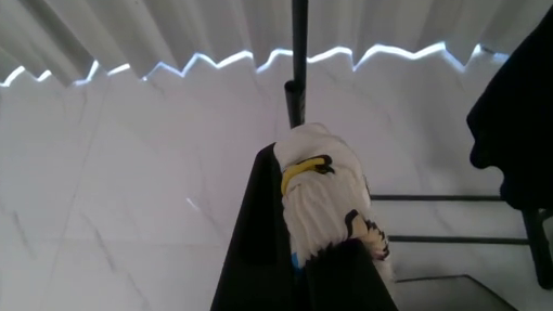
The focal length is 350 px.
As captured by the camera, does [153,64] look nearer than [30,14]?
No

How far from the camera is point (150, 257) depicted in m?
1.185

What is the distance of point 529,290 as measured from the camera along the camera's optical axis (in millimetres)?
1083

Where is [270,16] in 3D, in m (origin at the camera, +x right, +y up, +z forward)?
(-0.026, 0.512, 1.310)

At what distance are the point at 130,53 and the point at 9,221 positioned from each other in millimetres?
811

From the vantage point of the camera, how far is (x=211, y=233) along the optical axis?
3.988 feet

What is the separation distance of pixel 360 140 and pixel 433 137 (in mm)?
259

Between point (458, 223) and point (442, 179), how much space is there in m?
0.158

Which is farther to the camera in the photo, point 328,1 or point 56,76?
point 56,76

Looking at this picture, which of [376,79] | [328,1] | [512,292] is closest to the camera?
[512,292]

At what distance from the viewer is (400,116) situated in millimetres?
1369

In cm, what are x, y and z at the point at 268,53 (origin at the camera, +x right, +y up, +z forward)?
(-3.9, 42.5, 148.2)

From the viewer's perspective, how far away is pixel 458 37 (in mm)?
1410

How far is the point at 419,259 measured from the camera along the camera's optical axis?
1.145 meters

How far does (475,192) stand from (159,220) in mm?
1093

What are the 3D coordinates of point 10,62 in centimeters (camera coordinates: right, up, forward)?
(-119.9, 42.2, 149.6)

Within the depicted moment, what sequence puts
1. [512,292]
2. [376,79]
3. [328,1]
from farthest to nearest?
[376,79] → [328,1] → [512,292]

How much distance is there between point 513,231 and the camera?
115.8 centimetres

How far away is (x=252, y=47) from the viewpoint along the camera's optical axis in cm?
141.8

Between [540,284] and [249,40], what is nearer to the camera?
[540,284]

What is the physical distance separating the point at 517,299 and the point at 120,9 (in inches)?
62.46

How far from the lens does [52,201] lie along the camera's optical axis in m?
1.297

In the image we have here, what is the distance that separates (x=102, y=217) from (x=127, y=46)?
26.73 inches
